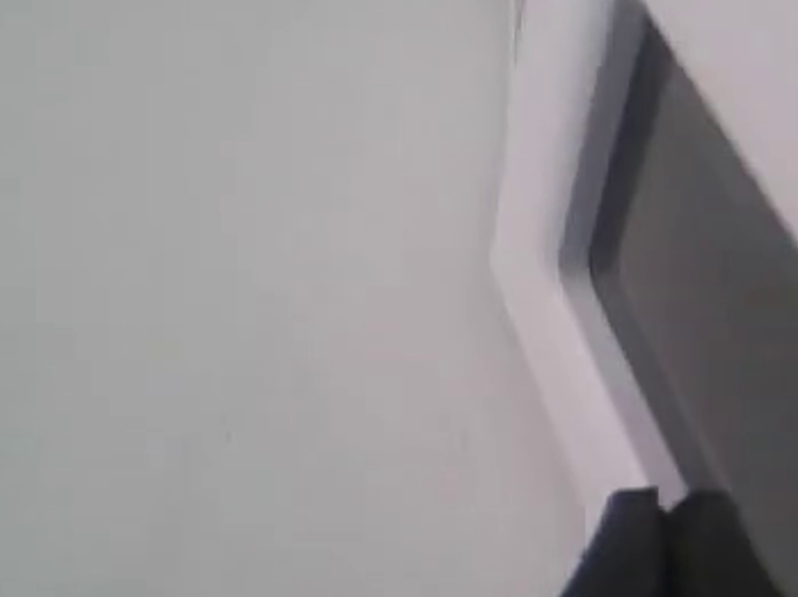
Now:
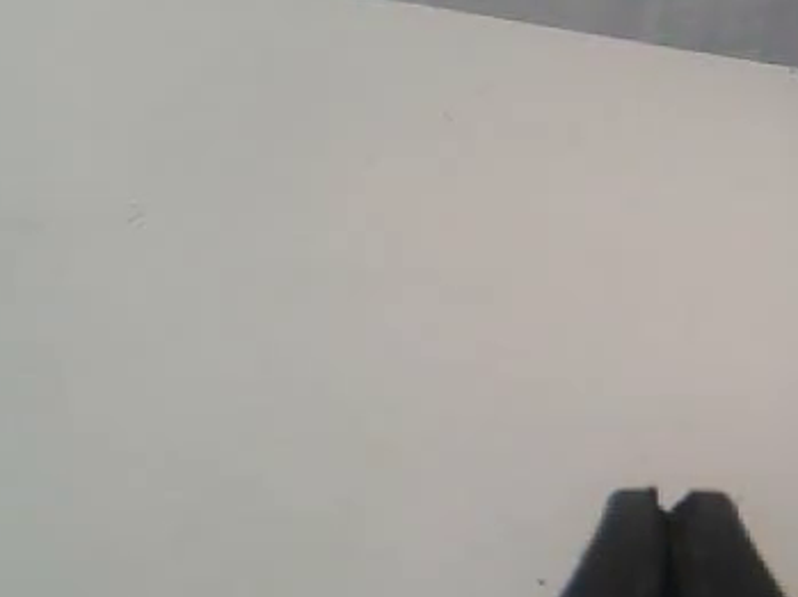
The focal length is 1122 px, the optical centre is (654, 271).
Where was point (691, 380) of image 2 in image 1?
[335, 251]
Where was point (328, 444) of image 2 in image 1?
out of view
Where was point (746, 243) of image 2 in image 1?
[390, 88]
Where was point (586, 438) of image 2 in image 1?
[233, 326]
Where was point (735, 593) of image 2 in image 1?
on the gripper
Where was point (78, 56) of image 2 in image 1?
out of view
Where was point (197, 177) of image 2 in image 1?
out of view
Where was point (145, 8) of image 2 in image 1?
out of view
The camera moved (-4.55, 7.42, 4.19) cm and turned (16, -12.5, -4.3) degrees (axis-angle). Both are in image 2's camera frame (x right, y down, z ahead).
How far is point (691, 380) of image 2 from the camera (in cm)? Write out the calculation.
Match in image 1: (335, 251)
Lens distortion: small
Without the rotation = (335, 251) rotated by (-16, 12.5, 4.3) degrees = (574, 552)
Parallax in y = 552 - 380 = 172 px
Pixels from centre = 552 - 271 = 281 px
Depth = (focal length * move down - pixels from centre * move ahead) / parallax = (1122 * 7.42 - 281 * 4.19) / 172 = (8325.24 - 1177.39) / 172 = 7147.85 / 172 = 41.6 cm
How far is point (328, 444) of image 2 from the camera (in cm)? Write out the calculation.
Match in image 1: out of view, so can't triangulate
Depth by eye ~ 36.1 cm
